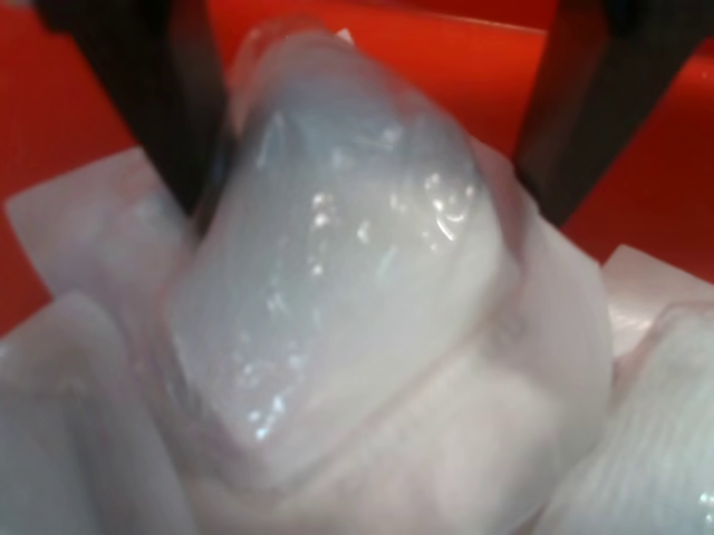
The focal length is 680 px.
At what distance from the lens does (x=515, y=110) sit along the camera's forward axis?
0.410 feet

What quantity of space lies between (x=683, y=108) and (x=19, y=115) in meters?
0.12

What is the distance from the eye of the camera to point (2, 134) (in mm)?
132

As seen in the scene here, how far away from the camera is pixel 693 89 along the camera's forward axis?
12.5 centimetres

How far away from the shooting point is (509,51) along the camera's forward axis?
0.13 meters

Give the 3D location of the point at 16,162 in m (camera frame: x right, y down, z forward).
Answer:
(-0.064, -0.018, 0.129)

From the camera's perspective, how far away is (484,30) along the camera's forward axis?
136 millimetres

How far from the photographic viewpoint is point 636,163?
119 millimetres

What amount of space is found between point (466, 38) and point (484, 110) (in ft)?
0.06

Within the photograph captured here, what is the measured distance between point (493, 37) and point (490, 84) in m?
0.01

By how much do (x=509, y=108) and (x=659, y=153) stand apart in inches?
1.07

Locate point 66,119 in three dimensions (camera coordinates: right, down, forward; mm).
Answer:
(-57, -27, 133)

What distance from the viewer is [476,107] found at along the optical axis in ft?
0.41

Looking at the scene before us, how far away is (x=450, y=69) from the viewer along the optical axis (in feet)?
0.43

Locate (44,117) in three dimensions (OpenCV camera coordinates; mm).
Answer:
(-61, -28, 134)

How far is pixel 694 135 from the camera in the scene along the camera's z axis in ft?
0.40
